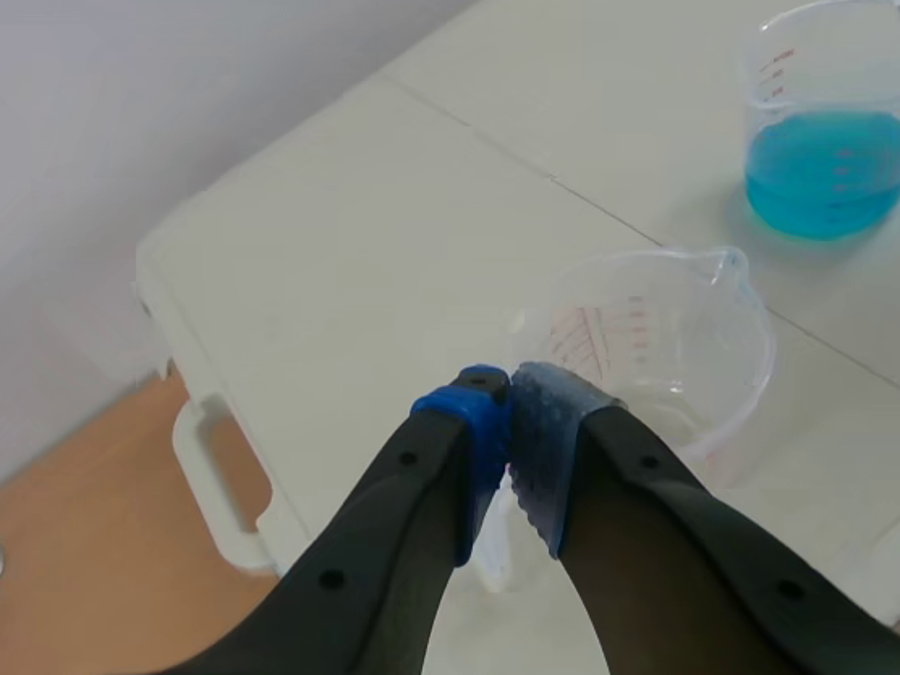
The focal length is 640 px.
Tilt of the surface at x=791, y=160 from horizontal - 87 degrees
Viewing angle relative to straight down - 41 degrees
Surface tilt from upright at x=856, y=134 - 8 degrees
